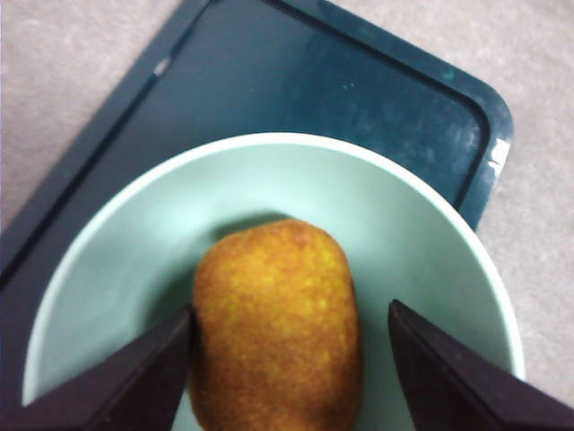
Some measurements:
Q: Camera-relative depth: does the dark tray at x=230, y=67 move closer or farther to get to the teal bowl at x=124, y=274?
A: Closer.
Q: Can you say whether the gripper must move left to come in line with the dark tray at x=230, y=67, which is not moving?
A: Yep.
Q: Which lateral direction increases the gripper's distance from the teal bowl at x=124, y=274?
A: Right.
Q: To get the dark tray at x=230, y=67 onto the teal bowl at x=124, y=274, is the required image direction down or up?
A: Down.
